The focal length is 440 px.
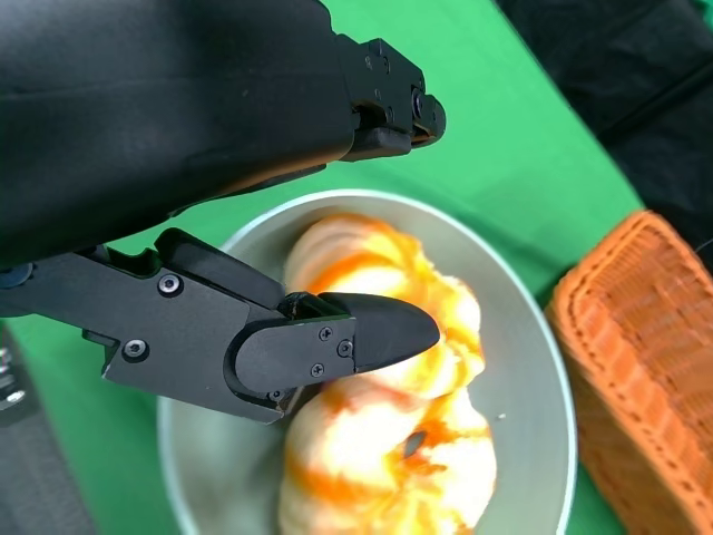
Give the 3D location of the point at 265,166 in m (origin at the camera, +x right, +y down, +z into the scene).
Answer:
(-0.019, -0.019, 0.084)

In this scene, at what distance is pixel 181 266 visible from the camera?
0.103m

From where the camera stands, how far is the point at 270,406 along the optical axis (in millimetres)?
115

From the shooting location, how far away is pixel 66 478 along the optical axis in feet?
0.673

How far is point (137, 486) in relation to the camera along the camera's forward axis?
215 mm

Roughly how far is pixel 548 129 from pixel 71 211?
1.713 ft

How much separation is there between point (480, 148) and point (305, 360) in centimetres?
36.5

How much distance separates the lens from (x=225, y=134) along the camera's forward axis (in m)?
0.075

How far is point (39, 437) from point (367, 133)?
0.212 metres

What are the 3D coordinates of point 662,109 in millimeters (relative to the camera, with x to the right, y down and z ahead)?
(476, -253, 689)

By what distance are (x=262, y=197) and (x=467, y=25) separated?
35.8 cm

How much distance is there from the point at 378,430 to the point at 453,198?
249mm

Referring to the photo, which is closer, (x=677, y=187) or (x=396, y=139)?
(x=396, y=139)

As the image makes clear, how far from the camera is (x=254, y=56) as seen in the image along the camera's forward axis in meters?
0.079

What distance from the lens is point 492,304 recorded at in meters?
0.258

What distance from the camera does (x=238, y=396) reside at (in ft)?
0.358

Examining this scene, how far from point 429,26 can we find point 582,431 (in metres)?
0.419

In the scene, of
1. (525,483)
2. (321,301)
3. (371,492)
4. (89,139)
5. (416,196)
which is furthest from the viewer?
(416,196)

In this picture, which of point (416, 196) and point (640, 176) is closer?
point (416, 196)

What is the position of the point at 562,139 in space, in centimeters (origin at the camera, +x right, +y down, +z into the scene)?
(22.8, -14.8, 50.0)

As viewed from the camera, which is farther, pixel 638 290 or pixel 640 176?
pixel 640 176

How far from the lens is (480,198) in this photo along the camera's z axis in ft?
1.315

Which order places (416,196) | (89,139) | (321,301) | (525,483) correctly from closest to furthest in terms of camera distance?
(89,139)
(321,301)
(525,483)
(416,196)
